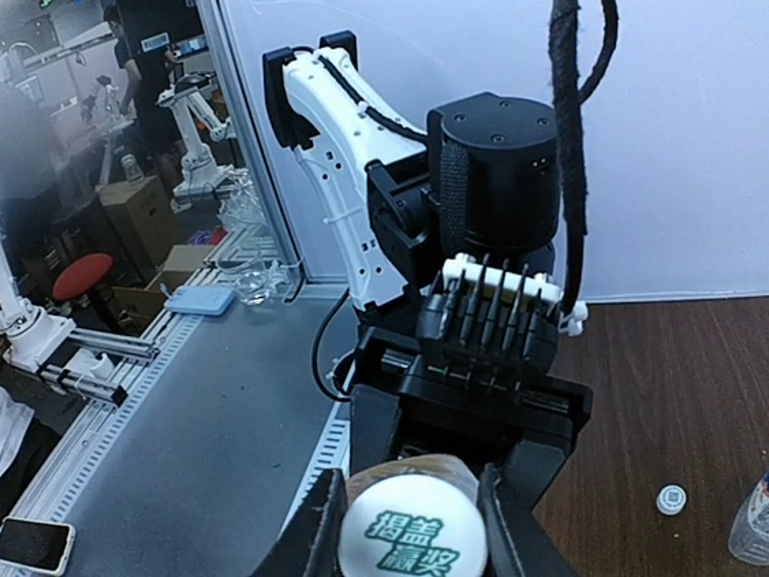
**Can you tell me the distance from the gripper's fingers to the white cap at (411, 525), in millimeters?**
15 millimeters

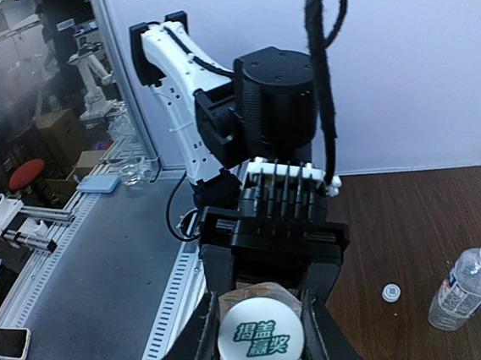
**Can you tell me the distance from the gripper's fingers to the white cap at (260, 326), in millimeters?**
12 millimeters

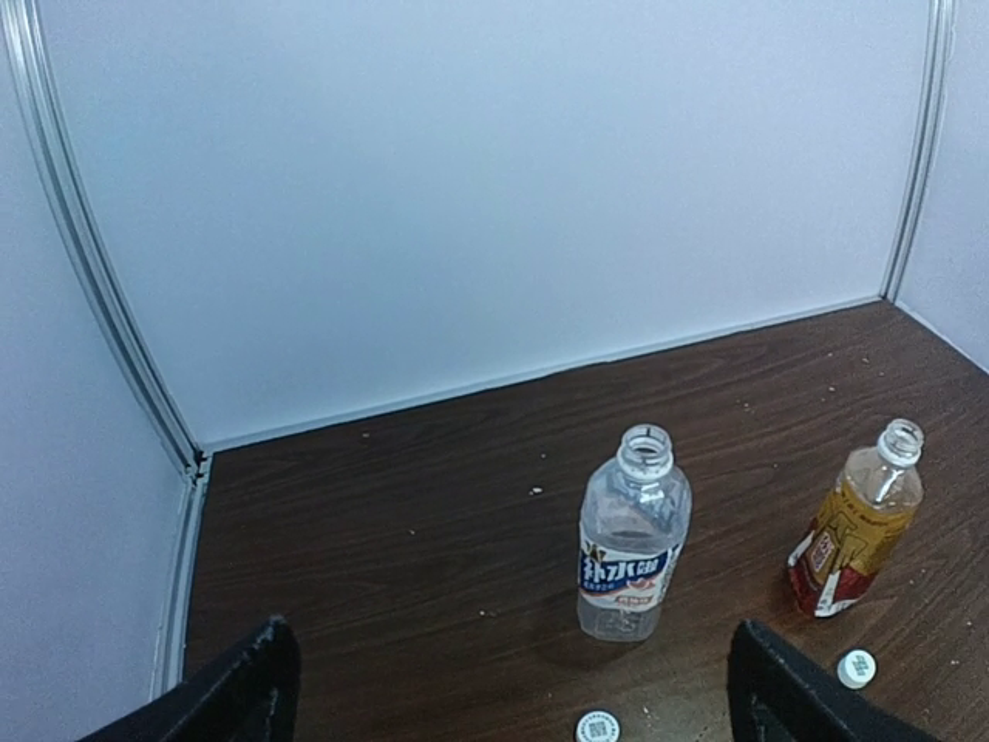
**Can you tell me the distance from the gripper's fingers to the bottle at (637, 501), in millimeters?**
196 millimeters

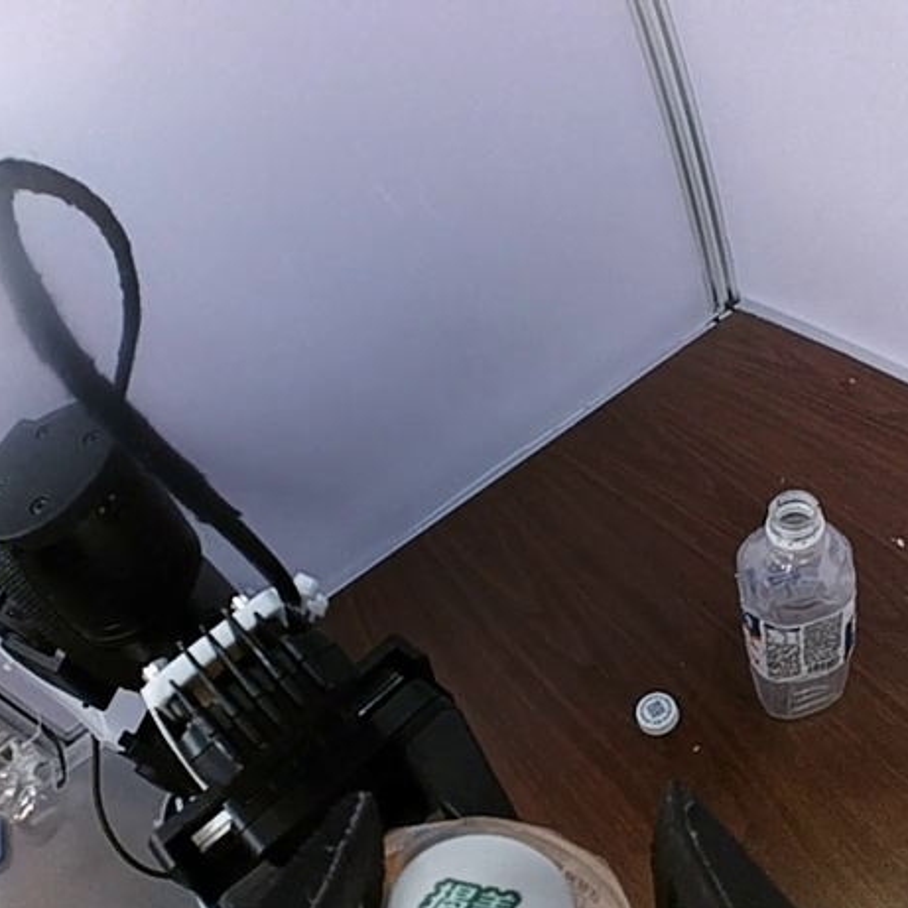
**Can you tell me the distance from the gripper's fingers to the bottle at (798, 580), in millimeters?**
276 millimeters

